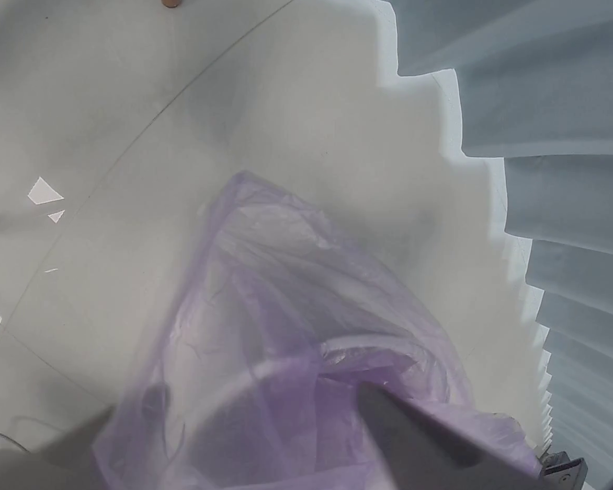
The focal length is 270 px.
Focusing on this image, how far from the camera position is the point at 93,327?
0.295 m

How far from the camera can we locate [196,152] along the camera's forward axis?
317 mm

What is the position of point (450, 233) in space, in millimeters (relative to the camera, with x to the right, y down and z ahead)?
(276, -22, 500)

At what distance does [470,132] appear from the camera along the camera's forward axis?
1.406 ft

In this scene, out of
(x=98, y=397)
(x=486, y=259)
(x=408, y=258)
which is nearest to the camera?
(x=98, y=397)

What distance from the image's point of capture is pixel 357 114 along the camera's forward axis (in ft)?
1.286

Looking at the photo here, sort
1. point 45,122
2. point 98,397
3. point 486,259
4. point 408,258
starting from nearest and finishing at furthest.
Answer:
point 45,122, point 98,397, point 408,258, point 486,259

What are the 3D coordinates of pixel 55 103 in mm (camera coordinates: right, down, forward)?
(-315, -191, 232)

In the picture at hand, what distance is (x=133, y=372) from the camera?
0.324 metres

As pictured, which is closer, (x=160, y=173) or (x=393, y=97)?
(x=160, y=173)

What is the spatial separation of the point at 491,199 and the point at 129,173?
668mm

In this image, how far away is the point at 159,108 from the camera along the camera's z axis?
28.9cm

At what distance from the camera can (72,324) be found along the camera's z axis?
28.2 centimetres

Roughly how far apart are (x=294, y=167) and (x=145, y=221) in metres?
0.213

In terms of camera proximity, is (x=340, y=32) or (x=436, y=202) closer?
(x=340, y=32)

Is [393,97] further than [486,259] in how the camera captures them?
No

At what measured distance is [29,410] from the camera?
25.7cm

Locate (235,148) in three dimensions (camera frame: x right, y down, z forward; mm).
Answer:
(-90, -127, 335)

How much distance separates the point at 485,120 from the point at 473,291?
13.66 inches

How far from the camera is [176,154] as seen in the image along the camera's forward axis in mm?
308

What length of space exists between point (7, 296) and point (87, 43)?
0.378 m

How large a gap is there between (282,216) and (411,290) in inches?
11.17

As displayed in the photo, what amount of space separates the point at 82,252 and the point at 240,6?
1.341 ft
